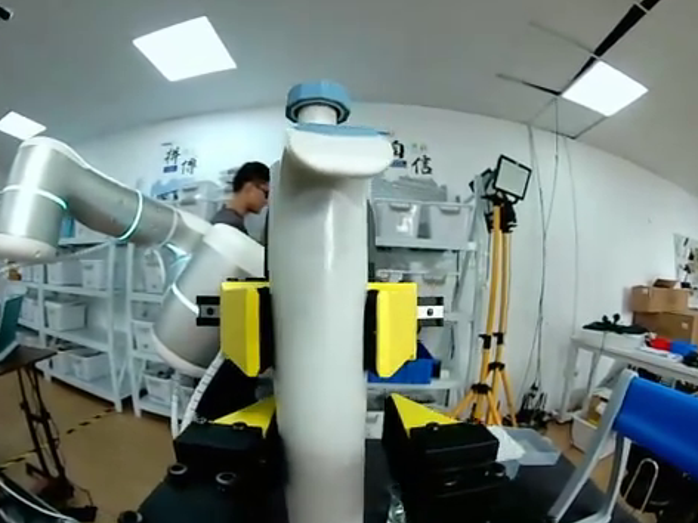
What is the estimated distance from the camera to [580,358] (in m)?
2.18

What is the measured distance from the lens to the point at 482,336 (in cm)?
160.6

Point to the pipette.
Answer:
[318, 322]

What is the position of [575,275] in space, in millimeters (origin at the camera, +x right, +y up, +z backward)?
(2057, -84, -2280)

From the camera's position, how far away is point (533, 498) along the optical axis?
0.35 m

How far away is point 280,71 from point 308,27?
0.53 metres

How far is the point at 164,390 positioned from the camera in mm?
1819

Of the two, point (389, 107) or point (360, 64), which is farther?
point (389, 107)

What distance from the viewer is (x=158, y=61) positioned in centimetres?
157.9

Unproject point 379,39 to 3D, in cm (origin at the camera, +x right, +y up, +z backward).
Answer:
(20.5, 143.9, -163.2)

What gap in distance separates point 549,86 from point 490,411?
94.33 inches

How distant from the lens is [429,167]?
2.36 meters

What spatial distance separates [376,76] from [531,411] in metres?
2.94

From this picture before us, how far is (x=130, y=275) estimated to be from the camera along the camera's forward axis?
6.043 ft

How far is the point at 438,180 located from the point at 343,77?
109.2 centimetres

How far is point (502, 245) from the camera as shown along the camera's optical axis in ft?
6.26

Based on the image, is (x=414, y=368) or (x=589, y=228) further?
(x=589, y=228)

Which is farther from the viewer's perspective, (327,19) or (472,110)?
(472,110)
